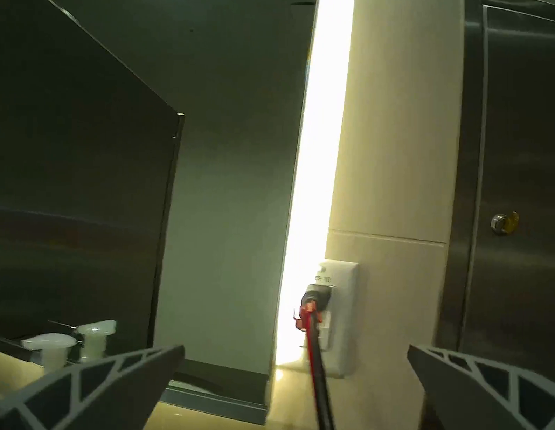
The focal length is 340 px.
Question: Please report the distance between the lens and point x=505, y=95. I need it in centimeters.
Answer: It's roughly 33.6 cm from the lens.

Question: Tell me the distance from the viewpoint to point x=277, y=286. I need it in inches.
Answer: 12.0 in, roughly.

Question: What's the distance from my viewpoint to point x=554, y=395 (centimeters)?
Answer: That's 5.9 cm.

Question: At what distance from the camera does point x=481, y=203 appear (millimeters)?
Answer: Somewhere near 327 mm.

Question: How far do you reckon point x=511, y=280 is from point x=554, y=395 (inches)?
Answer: Looks like 12.1 in.

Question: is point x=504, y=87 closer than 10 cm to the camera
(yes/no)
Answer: No.

